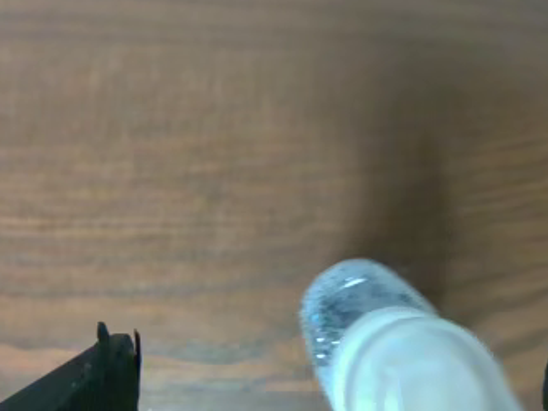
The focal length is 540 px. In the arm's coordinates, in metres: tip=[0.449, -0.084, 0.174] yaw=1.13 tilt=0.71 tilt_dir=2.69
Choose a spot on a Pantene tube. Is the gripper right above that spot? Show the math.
Pantene tube: pixel (423, 403)
Going straight down, the gripper lands at: (338, 364)
Offset right in the image ≈ 0.021 m
Offset up in the image ≈ -0.008 m
Image right, in the arm's axes = (cos(yaw), sin(yaw)) = (cos(1.13), sin(1.13)) = (0.427, 0.904)
Image up, in the arm's axes = (-sin(yaw), cos(yaw)) = (-0.904, 0.427)
Move = offset right × image right + offset up × image up = 0.021 × (0.427, 0.904) + (-0.008) × (-0.904, 0.427) = (0.016, 0.016) m
Goal = tip + move = (0.449, -0.084) + (0.016, 0.016) = (0.465, -0.068) m
Length of the move = √(0.016² + 0.016²) = 0.023 m
Lined up (within 0.02 m)? 0.023 ≥ 0.02, so no
